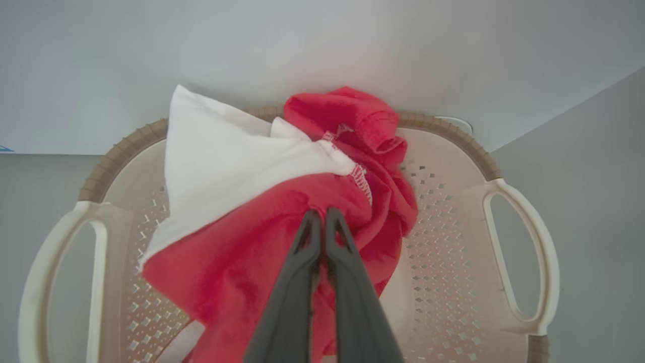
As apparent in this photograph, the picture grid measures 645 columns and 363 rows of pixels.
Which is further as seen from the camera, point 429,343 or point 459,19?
point 429,343

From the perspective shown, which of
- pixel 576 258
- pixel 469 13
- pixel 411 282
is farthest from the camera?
pixel 576 258

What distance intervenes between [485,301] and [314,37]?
20.8 cm

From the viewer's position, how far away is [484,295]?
173mm

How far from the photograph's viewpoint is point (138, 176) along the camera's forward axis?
18.2cm

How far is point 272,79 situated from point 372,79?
0.207 ft

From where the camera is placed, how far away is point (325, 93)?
0.167m

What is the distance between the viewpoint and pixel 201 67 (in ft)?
0.456

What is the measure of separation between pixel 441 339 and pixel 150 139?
0.894ft

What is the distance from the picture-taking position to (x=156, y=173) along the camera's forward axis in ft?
0.629

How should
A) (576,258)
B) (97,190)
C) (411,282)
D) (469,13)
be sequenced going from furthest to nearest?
(576,258) > (411,282) > (97,190) > (469,13)

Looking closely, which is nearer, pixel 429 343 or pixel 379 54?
pixel 379 54

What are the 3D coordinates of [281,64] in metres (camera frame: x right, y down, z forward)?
(-0.022, -0.064, 0.140)

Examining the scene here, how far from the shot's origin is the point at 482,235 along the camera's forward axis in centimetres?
17.7

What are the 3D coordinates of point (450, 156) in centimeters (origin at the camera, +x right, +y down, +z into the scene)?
(9.9, -1.5, 18.6)

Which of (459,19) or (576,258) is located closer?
(459,19)

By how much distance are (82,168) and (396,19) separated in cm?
36.1

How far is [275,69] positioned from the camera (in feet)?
0.470

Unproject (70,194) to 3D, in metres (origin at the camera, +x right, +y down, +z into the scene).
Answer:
(-0.285, 0.022, 0.266)

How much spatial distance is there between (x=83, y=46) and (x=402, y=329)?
32.1 centimetres

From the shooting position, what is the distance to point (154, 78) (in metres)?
0.145

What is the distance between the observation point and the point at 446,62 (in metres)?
0.142

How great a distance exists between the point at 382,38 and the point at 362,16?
0.059ft
